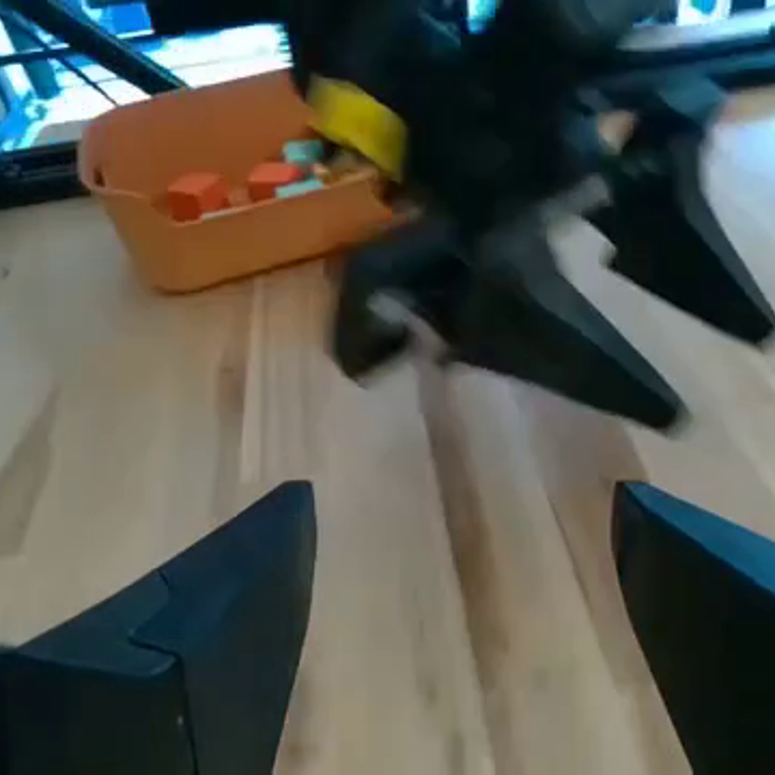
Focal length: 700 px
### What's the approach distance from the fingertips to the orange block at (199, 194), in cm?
Approximately 38.6 cm.

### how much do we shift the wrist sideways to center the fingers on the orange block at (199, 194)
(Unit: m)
For the orange block at (199, 194): 0.149 m left.

